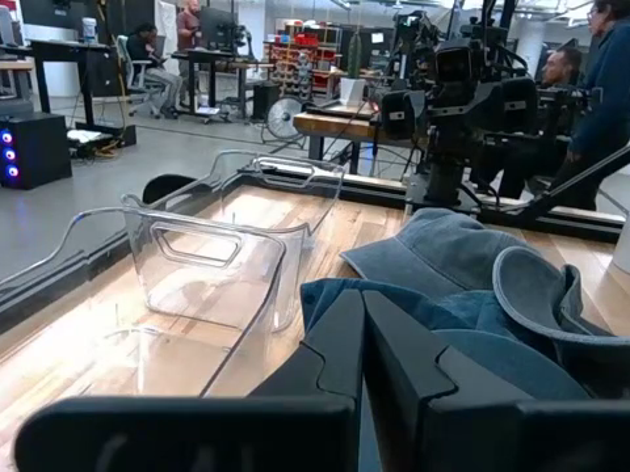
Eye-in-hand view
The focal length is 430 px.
(1) Estimate how far the grey hat located at column 435, row 260 sits to the left or right of the gripper tips. Answer in a sentence.
Solution: Taken left-right from the claw, the grey hat located at column 435, row 260 is located 10.2 cm right.
(2) how far forward along the tool axis is the grey hat located at column 435, row 260 relative to the finger tips
Answer in a sentence.
Solution: Moving straight along its axis, the tool tip reaches the level of the grey hat located at column 435, row 260 after 32.2 cm.
